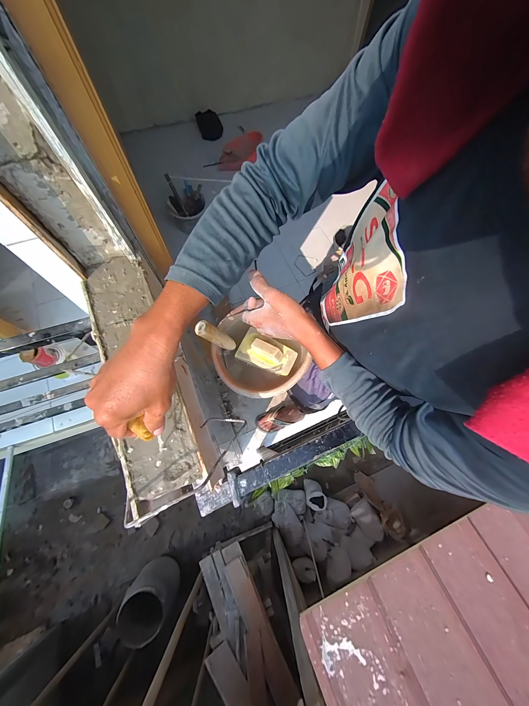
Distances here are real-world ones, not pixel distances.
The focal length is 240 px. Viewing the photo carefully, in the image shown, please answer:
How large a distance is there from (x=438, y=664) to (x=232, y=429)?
115.8 centimetres

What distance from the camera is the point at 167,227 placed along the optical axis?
5.509 feet

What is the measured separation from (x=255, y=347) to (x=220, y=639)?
2.477 meters

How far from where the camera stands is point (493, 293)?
0.154 metres

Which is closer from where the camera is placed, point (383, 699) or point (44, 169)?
point (44, 169)

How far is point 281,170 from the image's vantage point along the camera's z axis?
0.267 m

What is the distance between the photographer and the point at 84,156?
0.374 meters

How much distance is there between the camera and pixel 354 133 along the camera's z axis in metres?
0.227

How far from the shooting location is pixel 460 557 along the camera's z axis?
39.73 inches

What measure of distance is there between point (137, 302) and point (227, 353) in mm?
234

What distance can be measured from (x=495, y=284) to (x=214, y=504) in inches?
20.60

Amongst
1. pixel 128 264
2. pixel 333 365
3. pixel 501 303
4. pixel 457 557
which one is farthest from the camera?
pixel 457 557

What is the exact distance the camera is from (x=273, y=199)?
0.950 ft

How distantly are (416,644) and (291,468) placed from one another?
3.431ft

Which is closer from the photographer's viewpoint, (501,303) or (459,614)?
(501,303)

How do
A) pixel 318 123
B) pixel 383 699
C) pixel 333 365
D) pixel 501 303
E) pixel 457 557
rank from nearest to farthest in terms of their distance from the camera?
pixel 501 303 < pixel 318 123 < pixel 333 365 < pixel 383 699 < pixel 457 557

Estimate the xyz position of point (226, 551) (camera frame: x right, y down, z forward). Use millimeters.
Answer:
(-319, 1661, 2031)

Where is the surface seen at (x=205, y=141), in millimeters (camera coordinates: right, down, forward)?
(-499, -1787, 2052)

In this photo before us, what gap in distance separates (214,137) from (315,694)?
11.765 ft

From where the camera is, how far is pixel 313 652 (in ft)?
2.897

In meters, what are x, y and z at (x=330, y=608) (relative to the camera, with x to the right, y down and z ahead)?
(0.253, 0.980, 0.932)

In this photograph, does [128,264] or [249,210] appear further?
[128,264]

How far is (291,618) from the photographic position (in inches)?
60.05
